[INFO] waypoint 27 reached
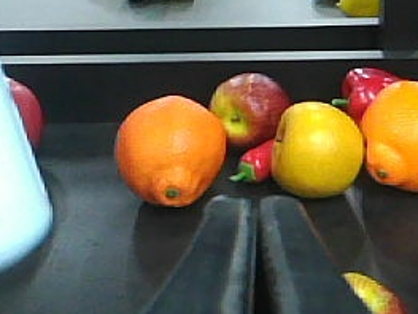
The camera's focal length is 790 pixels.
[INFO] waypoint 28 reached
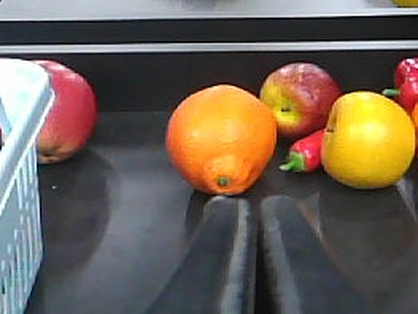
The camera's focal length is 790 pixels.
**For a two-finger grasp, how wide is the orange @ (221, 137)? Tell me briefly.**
92 mm

